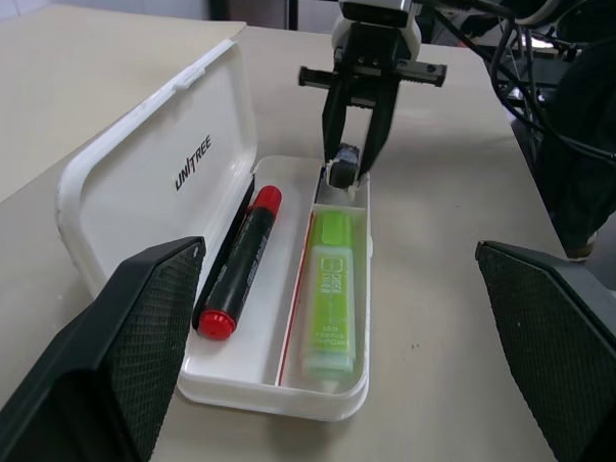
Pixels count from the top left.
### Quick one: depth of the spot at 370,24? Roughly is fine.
Roughly 25cm.

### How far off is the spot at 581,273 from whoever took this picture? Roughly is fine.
It's 7cm away.

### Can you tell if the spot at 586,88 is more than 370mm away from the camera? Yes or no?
Yes.

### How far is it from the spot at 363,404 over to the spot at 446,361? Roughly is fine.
5cm

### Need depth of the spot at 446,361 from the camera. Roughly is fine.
20cm or so.

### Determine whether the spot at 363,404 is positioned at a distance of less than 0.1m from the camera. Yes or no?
No.

